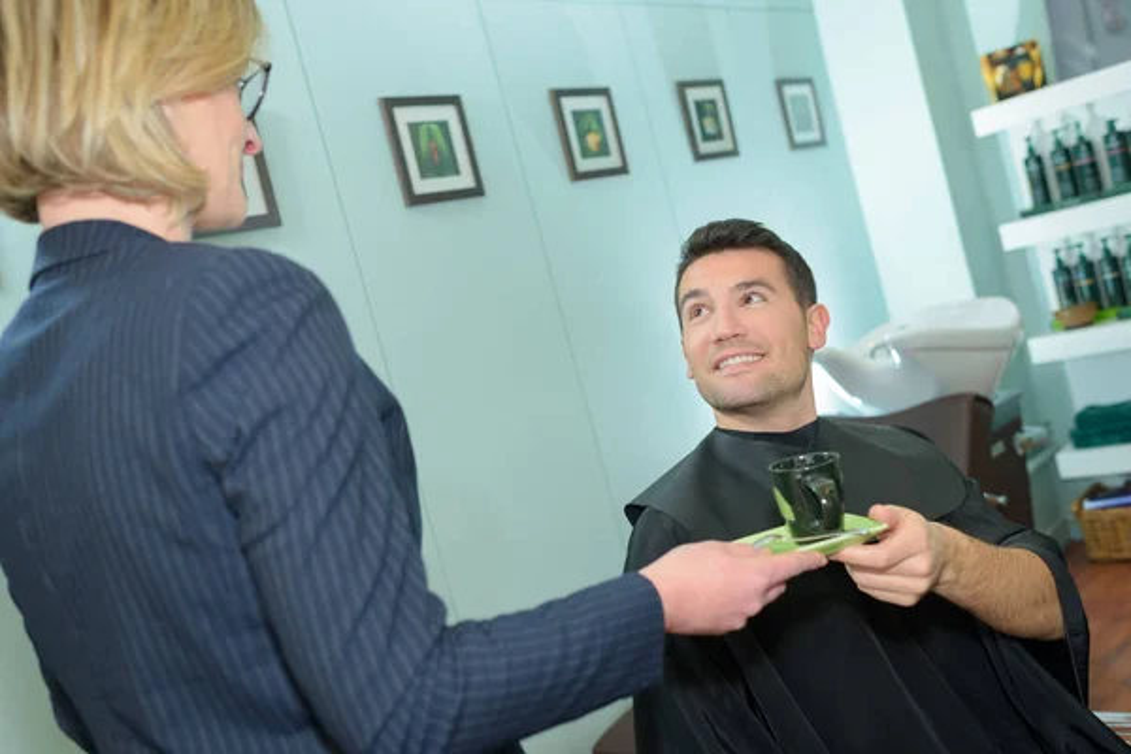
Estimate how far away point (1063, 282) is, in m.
4.53
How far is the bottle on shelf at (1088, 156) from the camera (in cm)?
430.9
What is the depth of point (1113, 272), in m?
4.38
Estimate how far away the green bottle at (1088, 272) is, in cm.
444.1
